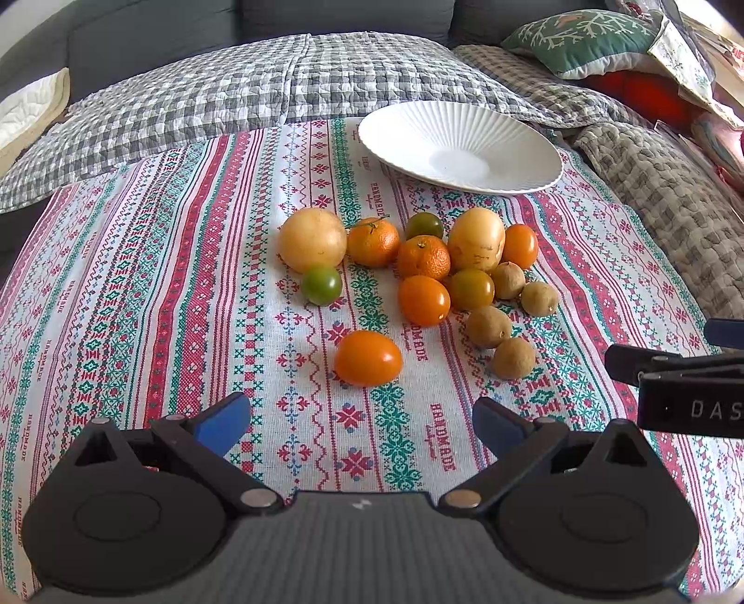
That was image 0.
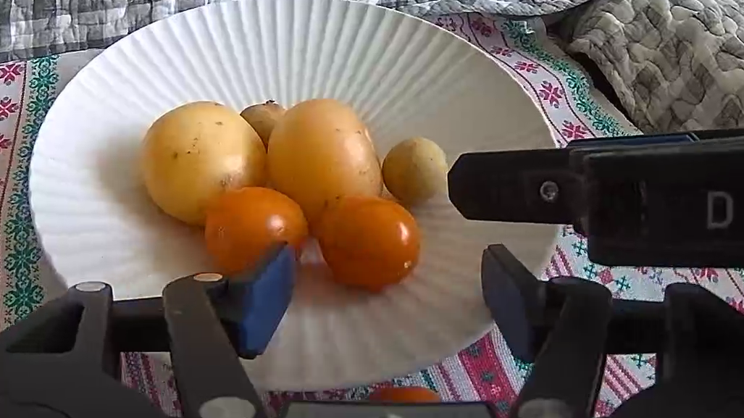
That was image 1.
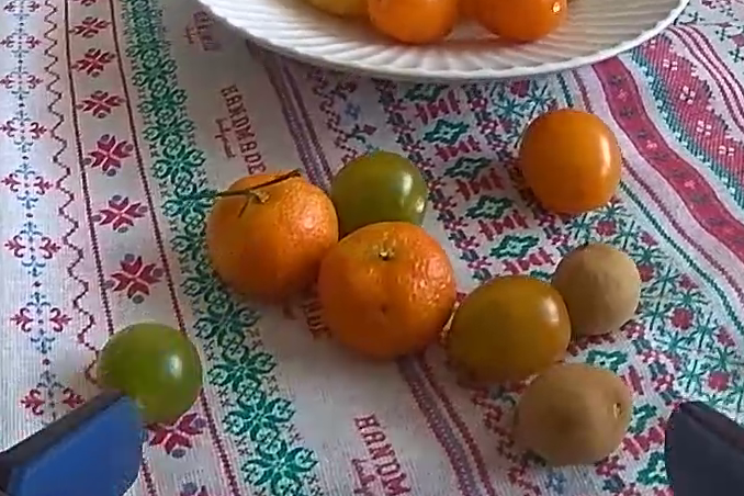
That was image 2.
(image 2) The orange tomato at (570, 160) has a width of 3.4 cm.
